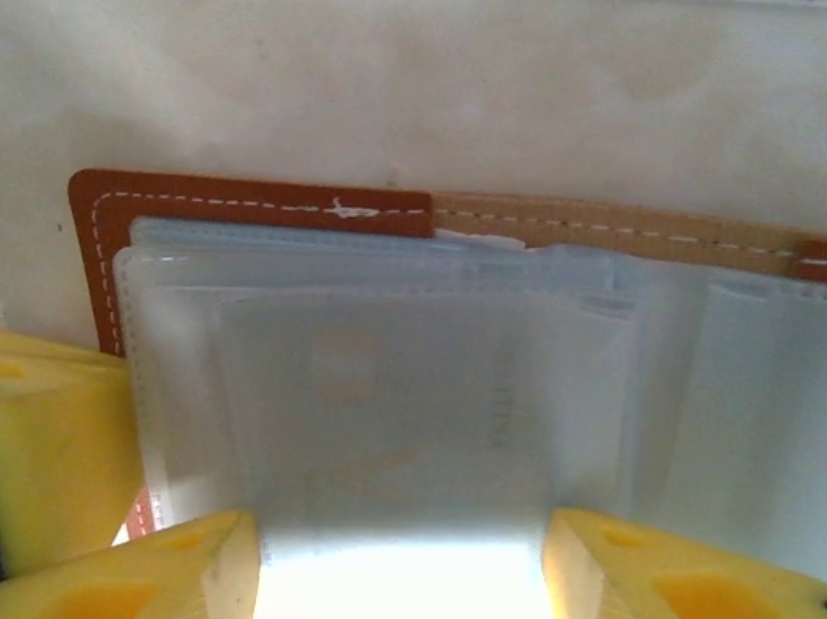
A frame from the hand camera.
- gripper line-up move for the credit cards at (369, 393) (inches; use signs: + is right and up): 0, 1
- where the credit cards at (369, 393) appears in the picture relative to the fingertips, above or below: above
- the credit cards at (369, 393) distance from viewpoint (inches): 4
